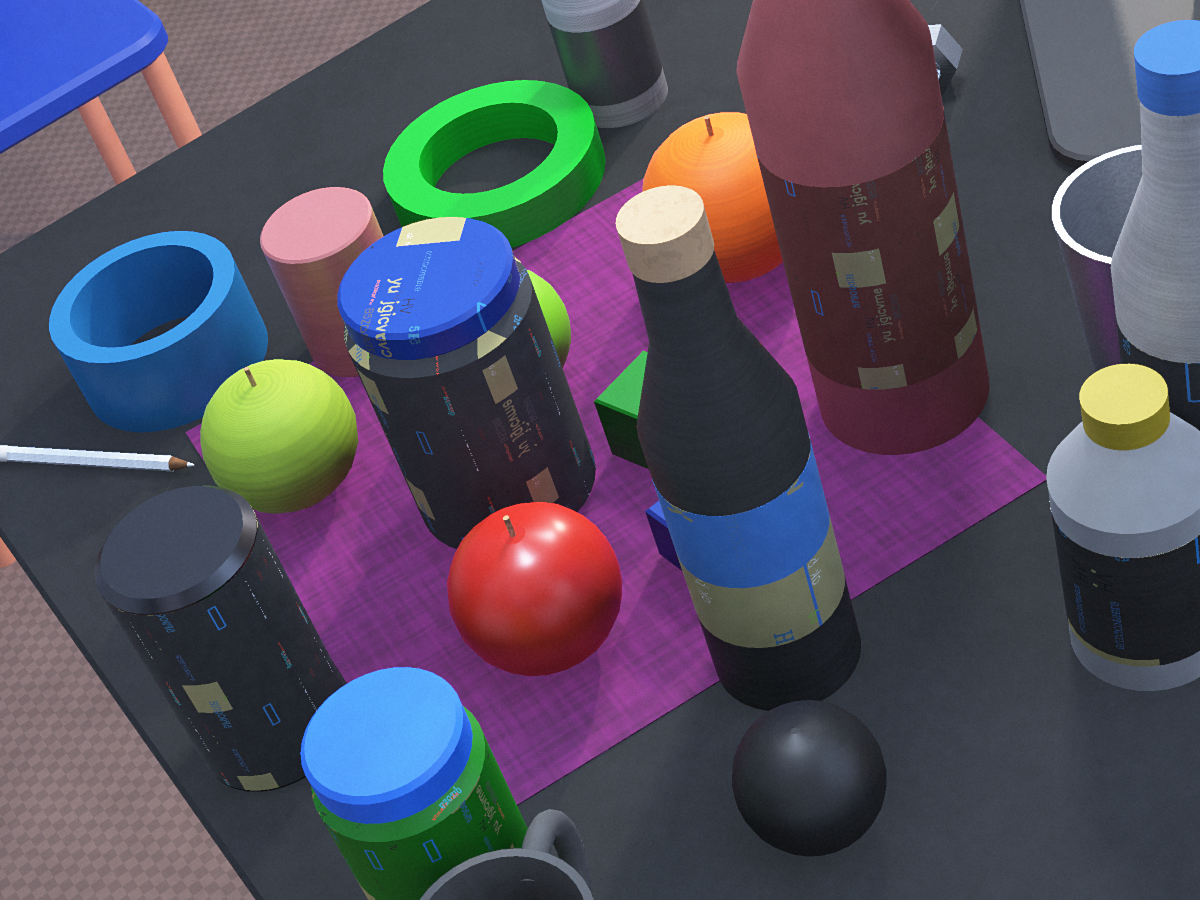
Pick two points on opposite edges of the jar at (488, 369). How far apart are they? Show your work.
Real span ≈ 8.0 cm
Endpoints: (374, 410), (554, 346)
Apparent span = √((554 - 374)² + (410 - 346)²) = 191 px
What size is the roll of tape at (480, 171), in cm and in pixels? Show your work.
Real span ≈ 11.3 cm
Endpoints: (392, 201), (598, 132)
Apparent span = √((598 - 392)² + (201 - 132)²) = 217 px
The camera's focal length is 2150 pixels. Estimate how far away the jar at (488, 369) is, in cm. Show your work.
Depth = focal length × real span / apparent span = 2150 × 8.0 / 191 = 90.1 cm
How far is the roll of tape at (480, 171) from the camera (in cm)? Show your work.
Depth = focal length × real span / apparent span = 2150 × 11.3 / 217 = 112.0 cm
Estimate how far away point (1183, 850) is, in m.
0.764
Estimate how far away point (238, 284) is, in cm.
107.1
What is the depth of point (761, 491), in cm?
76.7
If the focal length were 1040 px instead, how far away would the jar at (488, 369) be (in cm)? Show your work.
Depth = focal length × real span / apparent span = 1040 × 8.0 / 191 = 43.6 cm
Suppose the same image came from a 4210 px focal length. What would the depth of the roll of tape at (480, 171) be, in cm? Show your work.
Depth = focal length × real span / apparent span = 4210 × 11.3 / 217 = 219.2 cm
